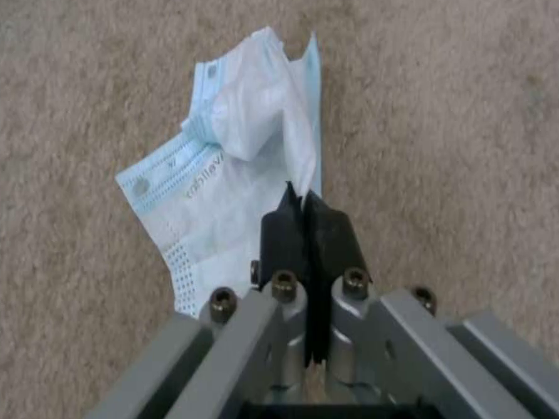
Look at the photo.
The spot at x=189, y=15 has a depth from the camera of 18.8 centimeters.
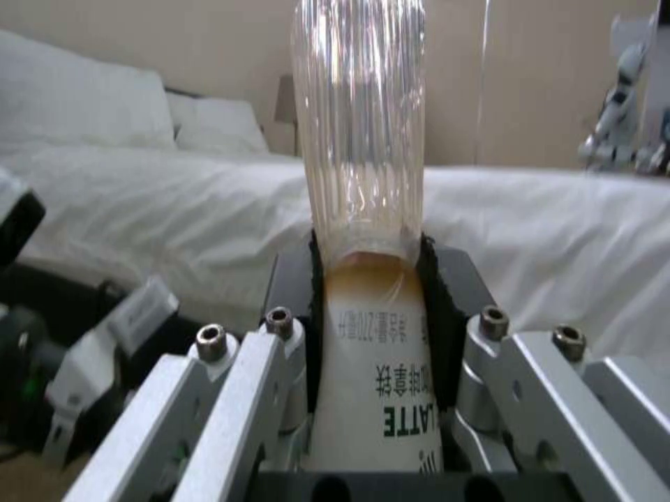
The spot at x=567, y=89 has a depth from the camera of 304.7 centimeters.
